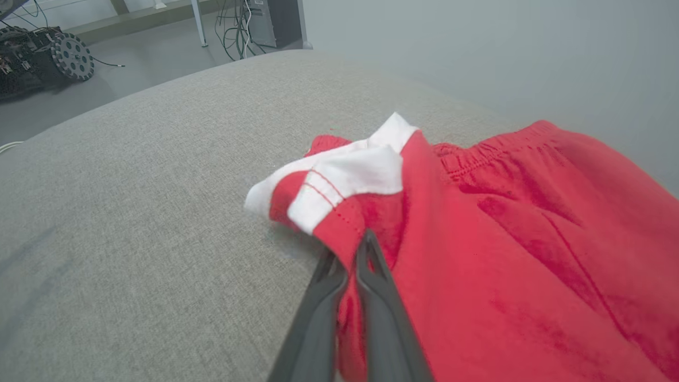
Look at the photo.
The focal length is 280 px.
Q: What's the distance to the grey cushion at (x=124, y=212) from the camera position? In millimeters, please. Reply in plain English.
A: Measured from the camera, the grey cushion at (x=124, y=212) is 205 millimeters away.
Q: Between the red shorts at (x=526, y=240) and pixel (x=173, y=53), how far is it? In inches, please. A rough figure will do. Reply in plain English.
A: In the real scene, pixel (x=173, y=53) and the red shorts at (x=526, y=240) are separated by 74 inches, point to point.
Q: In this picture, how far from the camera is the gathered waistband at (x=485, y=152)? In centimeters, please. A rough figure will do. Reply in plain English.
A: The distance from the camera to the gathered waistband at (x=485, y=152) is 18 centimeters.
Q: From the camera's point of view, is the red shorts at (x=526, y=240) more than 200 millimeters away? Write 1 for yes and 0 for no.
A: 0
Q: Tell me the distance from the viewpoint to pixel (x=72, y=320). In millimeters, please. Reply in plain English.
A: Measured from the camera, pixel (x=72, y=320) is 155 millimeters away.
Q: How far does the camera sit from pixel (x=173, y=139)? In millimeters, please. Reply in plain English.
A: Along the camera's viewing axis, pixel (x=173, y=139) is 270 millimeters out.
